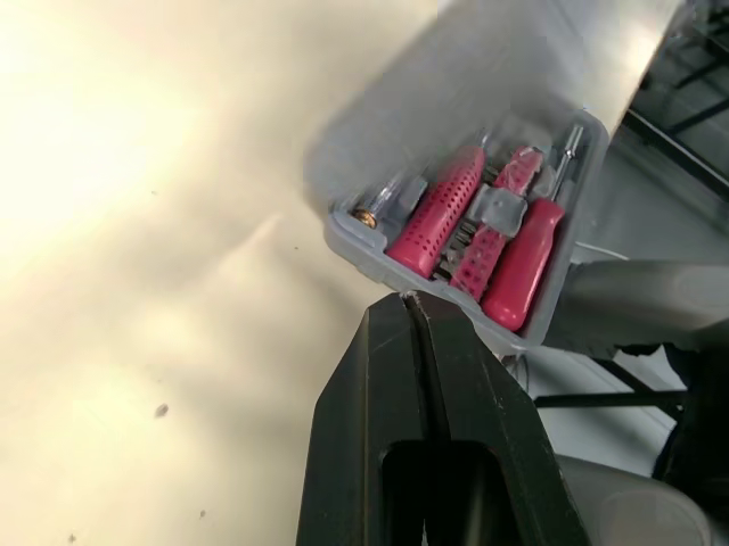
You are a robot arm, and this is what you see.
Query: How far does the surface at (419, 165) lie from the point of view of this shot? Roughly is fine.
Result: Depth: 244 millimetres.
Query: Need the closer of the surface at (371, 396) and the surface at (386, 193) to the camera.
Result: The nearer one is the surface at (371, 396).
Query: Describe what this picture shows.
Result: A dark gripper points toward an open grey plastic case holding pink-red tools, including a screwdriver, near the edge of a pale surface.
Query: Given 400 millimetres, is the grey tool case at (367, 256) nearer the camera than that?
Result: Yes
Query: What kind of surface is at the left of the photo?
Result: A pale, cream-coloured tabletop with a few dark specks
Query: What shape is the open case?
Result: The open case is roughly rectangular with rounded corners.
